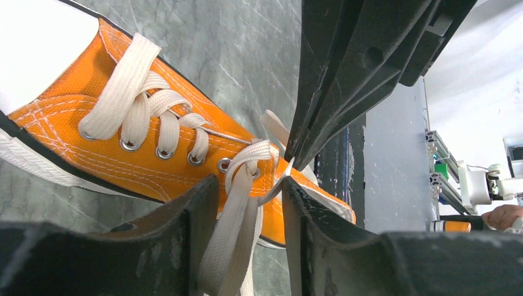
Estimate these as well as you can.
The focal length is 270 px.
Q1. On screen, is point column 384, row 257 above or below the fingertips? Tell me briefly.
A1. Point column 384, row 257 appears below the fingertips in the image.

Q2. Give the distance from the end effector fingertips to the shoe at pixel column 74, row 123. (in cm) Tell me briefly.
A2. Around 8.6 cm to the shoe at pixel column 74, row 123.

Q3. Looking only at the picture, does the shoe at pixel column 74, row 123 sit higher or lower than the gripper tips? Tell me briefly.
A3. In the picture, the shoe at pixel column 74, row 123 appears higher than the gripper tips.

